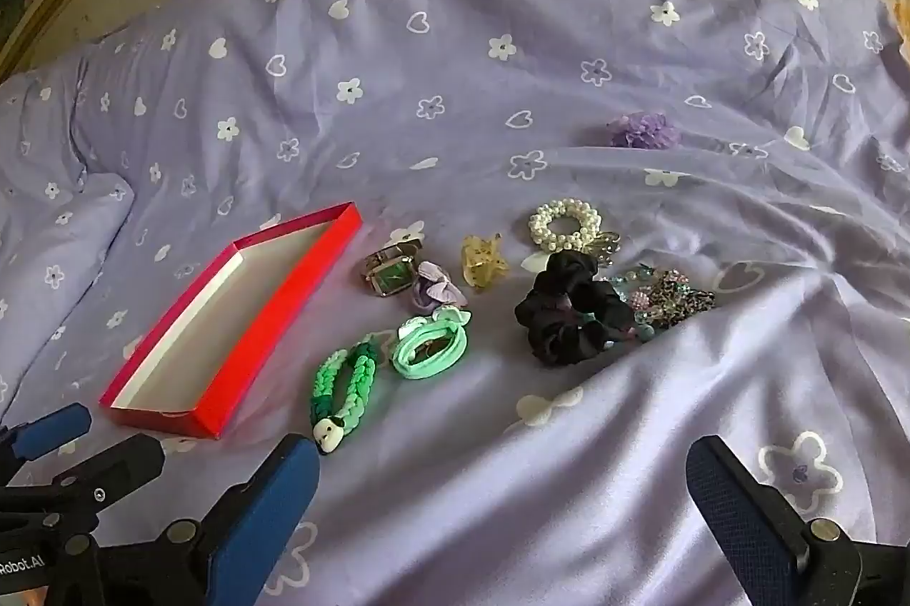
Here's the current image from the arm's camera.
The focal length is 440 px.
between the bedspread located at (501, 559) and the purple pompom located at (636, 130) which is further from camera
The purple pompom.
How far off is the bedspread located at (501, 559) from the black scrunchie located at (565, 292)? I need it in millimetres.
151 millimetres.
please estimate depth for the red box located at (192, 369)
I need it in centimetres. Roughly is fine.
34 centimetres.
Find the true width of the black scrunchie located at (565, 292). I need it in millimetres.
53 millimetres.
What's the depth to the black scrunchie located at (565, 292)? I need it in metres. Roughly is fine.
0.25 metres.
